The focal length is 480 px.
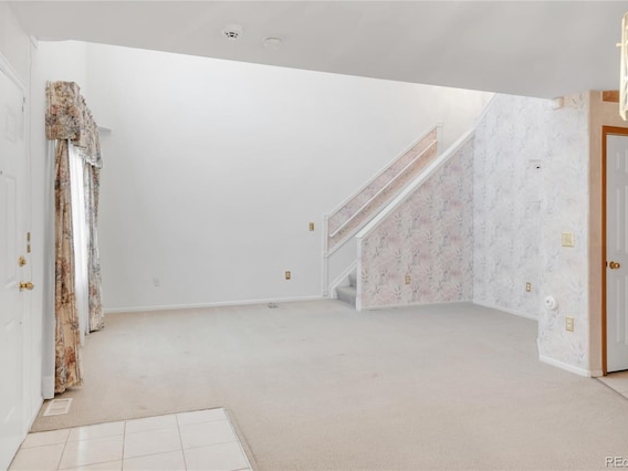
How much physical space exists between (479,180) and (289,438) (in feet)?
18.3

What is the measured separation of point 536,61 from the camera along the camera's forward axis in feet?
10.6

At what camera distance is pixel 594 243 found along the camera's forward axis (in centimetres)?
394

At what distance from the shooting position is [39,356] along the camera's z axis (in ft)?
10.7

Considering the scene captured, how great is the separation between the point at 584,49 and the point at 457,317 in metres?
3.97

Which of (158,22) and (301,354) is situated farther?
(301,354)

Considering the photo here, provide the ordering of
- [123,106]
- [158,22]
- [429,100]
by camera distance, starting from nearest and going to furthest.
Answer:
[158,22] → [123,106] → [429,100]

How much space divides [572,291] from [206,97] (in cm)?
538

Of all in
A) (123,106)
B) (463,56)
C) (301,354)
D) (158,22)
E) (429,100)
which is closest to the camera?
(158,22)

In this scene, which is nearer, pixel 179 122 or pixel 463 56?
pixel 463 56

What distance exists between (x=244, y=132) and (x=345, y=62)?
13.4 ft

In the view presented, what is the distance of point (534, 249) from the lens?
20.4ft

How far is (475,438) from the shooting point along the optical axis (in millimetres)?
2815

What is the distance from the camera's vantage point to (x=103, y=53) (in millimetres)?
6468

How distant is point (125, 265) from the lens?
666 centimetres

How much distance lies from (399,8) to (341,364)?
297cm

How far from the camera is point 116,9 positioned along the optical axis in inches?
97.8

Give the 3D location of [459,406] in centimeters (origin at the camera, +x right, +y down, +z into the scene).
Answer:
(101, 118, 330)

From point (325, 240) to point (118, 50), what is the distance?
399 centimetres

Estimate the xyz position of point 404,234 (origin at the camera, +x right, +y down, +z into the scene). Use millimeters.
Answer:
(1336, -9, 7066)

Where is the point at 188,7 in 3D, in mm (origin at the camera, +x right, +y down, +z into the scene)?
(-642, -1170, 2466)

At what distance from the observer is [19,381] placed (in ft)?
9.01
